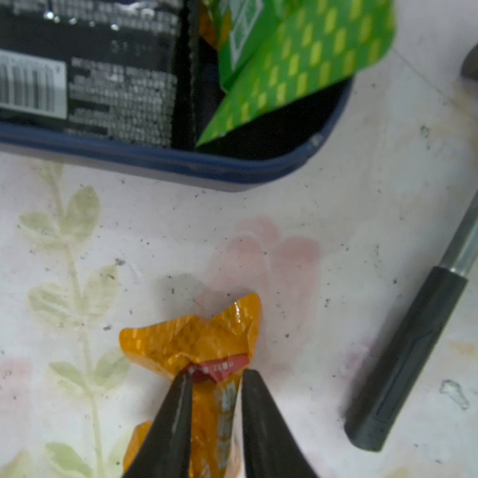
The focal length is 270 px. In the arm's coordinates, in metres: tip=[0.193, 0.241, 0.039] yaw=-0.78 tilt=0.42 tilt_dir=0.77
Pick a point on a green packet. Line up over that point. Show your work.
Green packet: pixel (306, 45)
Spot straight below the gripper: (215, 387)
Error right in the image ≈ 0.018 m
Error up in the image ≈ 0.088 m
Image right, in the arm's axes = (cos(yaw), sin(yaw)) = (cos(-0.78), sin(-0.78)) = (0.711, -0.703)
Image up, in the arm's axes = (-sin(yaw), cos(yaw)) = (0.703, 0.711)
Move = error right * image right + error up * image up = 0.018 * (0.711, -0.703) + 0.088 * (0.703, 0.711) = (0.075, 0.050) m
New position = tip + move = (0.193, 0.241) + (0.075, 0.050) = (0.268, 0.291) m
Distance to move = sqrt(0.075^2 + 0.050^2) = 0.090 m
Lined up before moving (within 0.02 m)? 0.090 >= 0.02, so no
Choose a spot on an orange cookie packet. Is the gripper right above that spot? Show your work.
Orange cookie packet: pixel (195, 344)
Spot straight below the gripper: (215, 387)
Error right in the image ≈ -0.008 m
Error up in the image ≈ 0.013 m
Image right, in the arm's axes = (cos(yaw), sin(yaw)) = (cos(-0.78), sin(-0.78)) = (0.711, -0.703)
Image up, in the arm's axes = (-sin(yaw), cos(yaw)) = (0.703, 0.711)
Move = error right * image right + error up * image up = -0.008 * (0.711, -0.703) + 0.013 * (0.703, 0.711) = (0.003, 0.015) m
New position = tip + move = (0.193, 0.241) + (0.003, 0.015) = (0.196, 0.256) m
Distance to move = sqrt(0.003^2 + 0.015^2) = 0.015 m
Lined up (within 0.02 m)? 0.015 < 0.02, so yes
